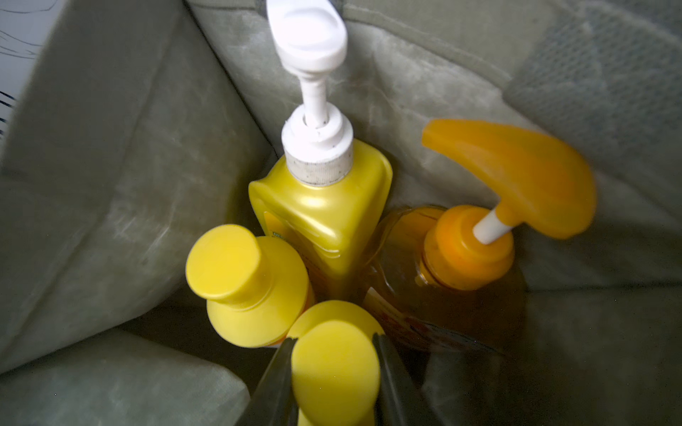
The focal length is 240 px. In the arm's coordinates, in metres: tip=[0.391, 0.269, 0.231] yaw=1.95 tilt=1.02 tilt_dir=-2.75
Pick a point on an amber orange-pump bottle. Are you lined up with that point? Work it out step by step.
Amber orange-pump bottle: at (469, 254)
Going straight down, the gripper lands at: (335, 347)
Error right in the picture ≈ 0.059 m
Error up in the picture ≈ 0.034 m
Picture right, in the arm's axes = (cos(yaw), sin(yaw)) = (cos(1.95), sin(1.95)) = (-0.370, 0.929)
Picture up, in the arm's axes = (-sin(yaw), cos(yaw)) = (-0.929, -0.370)
Move = error right × picture right + error up × picture up = 0.059 × (-0.370, 0.929) + 0.034 × (-0.929, -0.370) = (-0.053, 0.042) m
New position = tip + move = (0.391, 0.269) + (-0.053, 0.042) = (0.338, 0.311) m
Length of the move = √((-0.053)² + 0.042²) = 0.068 m
Lined up (within 0.02 m)? 0.068 ≥ 0.02, so no
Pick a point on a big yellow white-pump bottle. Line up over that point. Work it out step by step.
Big yellow white-pump bottle: at (325, 206)
Going straight down, the gripper lands at: (335, 347)
Error right in the picture ≈ -0.005 m
Error up in the picture ≈ 0.059 m
Picture right, in the arm's axes = (cos(yaw), sin(yaw)) = (cos(1.95), sin(1.95)) = (-0.370, 0.929)
Picture up, in the arm's axes = (-sin(yaw), cos(yaw)) = (-0.929, -0.370)
Move = error right × picture right + error up × picture up = -0.005 × (-0.370, 0.929) + 0.059 × (-0.929, -0.370) = (-0.053, -0.026) m
New position = tip + move = (0.391, 0.269) + (-0.053, -0.026) = (0.338, 0.243) m
Length of the move = √((-0.053)² + (-0.026)²) = 0.059 m
Lined up already (within 0.02 m)? 0.059 ≥ 0.02, so no
